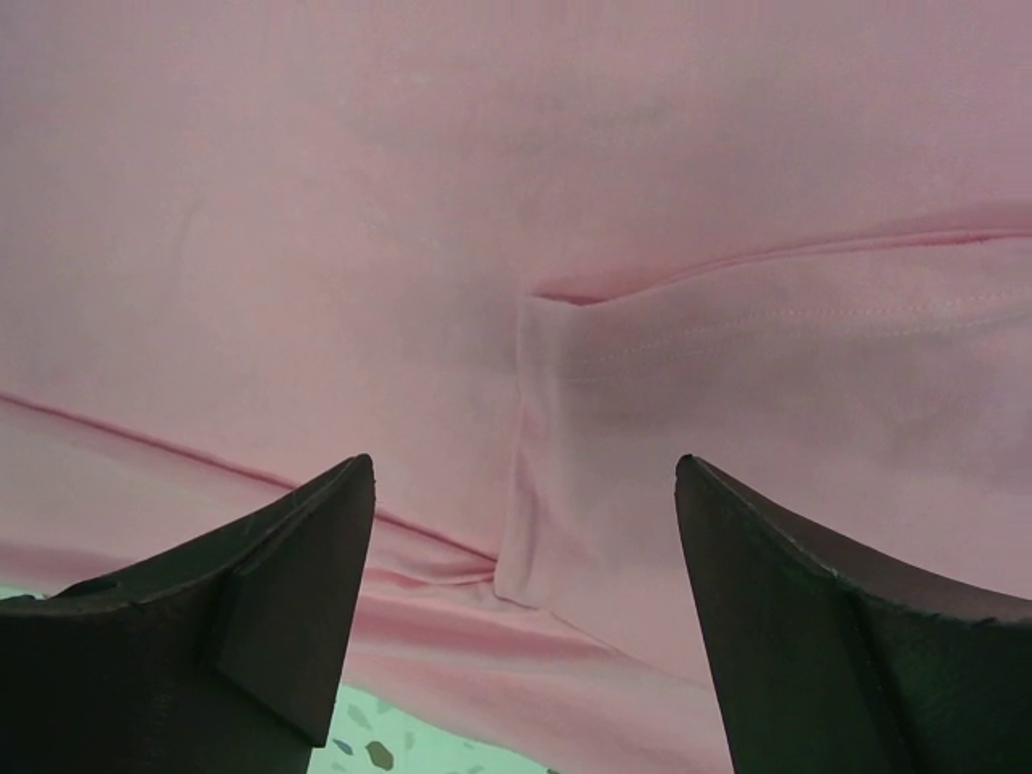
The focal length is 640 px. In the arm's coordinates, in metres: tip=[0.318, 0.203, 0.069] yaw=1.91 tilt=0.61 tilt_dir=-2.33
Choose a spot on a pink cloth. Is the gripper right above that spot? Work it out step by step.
Pink cloth: pixel (528, 253)
Spot straight below the gripper: (581, 395)
Error right in the picture ≈ -0.018 m
Error up in the picture ≈ 0.043 m
Picture right, in the arm's axes = (cos(yaw), sin(yaw)) = (cos(1.91), sin(1.91)) = (-0.333, 0.943)
Picture up, in the arm's axes = (-sin(yaw), cos(yaw)) = (-0.943, -0.333)
Move = error right × picture right + error up × picture up = -0.018 × (-0.333, 0.943) + 0.043 × (-0.943, -0.333) = (-0.035, -0.031) m
Goal = tip + move = (0.318, 0.203) + (-0.035, -0.031) = (0.283, 0.172) m
Distance to move = √((-0.035)² + (-0.031)²) = 0.047 m
Lined up (within 0.02 m)? 0.047 ≥ 0.02, so no
